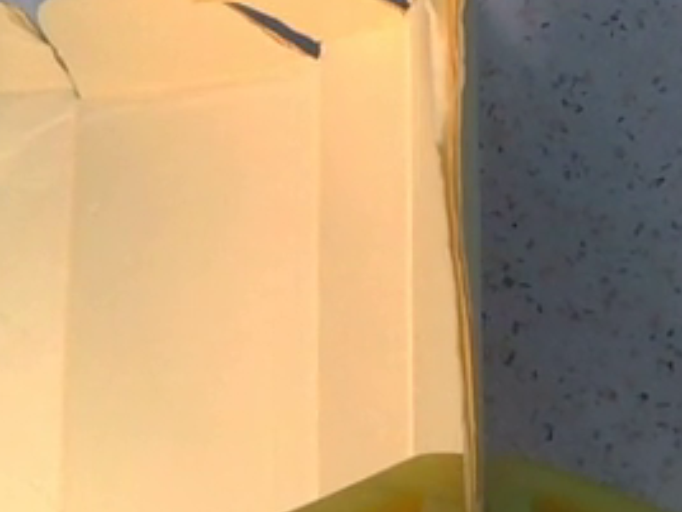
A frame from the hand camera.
Q: distance between the surface at (x=487, y=342) and the surface at (x=75, y=385)? A rough figure will do.
5 inches.
Q: distance between the surface at (x=337, y=143) and the surface at (x=215, y=16)? A rough figure will do.
2 inches.
Q: distance between the surface at (x=225, y=411) and the surface at (x=39, y=47)? A rough figure will do.
5 inches.
What's the z-distance of the surface at (x=487, y=342) from the camera? A rough figure will do.
11 inches.
Quick one: depth of the surface at (x=39, y=47)? A rough figure will do.
13 inches.
How far is the surface at (x=75, y=385) from me, looking through this camera? A rough figure will do.
13 inches.
Tell me the distance from the viewpoint to the surface at (x=337, y=143). A rough figure will do.
11 inches.
